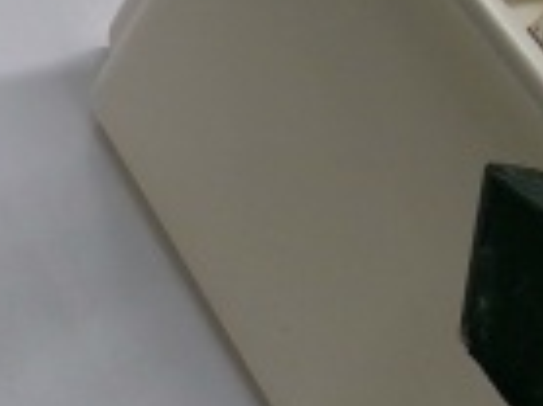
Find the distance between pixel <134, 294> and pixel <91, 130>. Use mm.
38
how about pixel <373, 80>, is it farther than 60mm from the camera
yes
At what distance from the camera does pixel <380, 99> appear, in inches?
5.3
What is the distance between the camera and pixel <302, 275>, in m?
0.155
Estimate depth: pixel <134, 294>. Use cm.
16.3
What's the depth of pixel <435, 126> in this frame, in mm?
115
